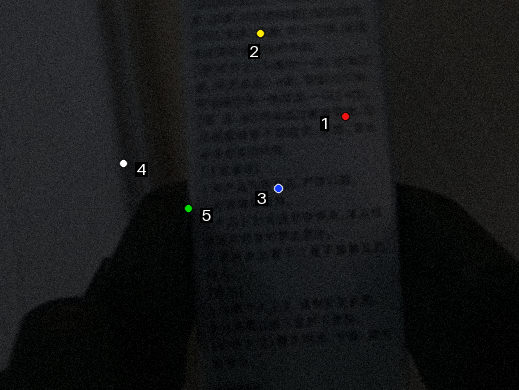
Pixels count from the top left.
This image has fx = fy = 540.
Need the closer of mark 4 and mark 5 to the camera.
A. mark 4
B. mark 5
B.
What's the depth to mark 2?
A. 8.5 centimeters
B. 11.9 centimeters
A.
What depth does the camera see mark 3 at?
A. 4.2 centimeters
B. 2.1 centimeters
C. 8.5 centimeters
C.
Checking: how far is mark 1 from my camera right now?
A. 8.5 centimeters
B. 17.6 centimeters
A.
